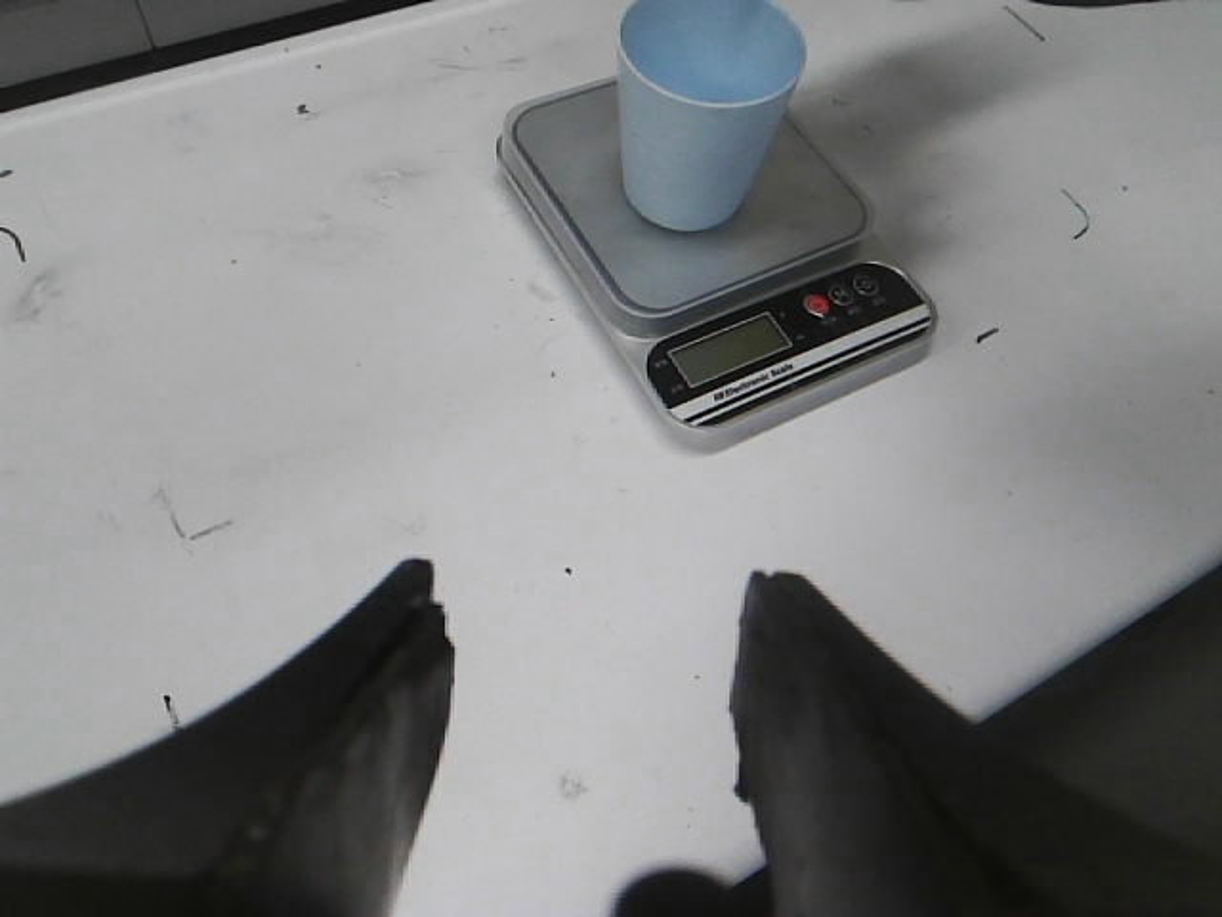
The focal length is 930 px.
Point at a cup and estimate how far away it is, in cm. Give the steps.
Location: (711, 67)
Edges: (619, 115), (781, 115)
Apparent size = 781 - 619 = 162 px
True size ≈ 6.6 cm
Depth = focal length * true size / apparent size = 930 * 6.6 / 162 = 37.9 cm
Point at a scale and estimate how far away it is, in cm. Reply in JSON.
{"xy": [753, 319], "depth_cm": 42.6}
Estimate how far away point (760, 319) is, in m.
0.43
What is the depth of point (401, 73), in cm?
53.0
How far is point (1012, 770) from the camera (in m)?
0.08
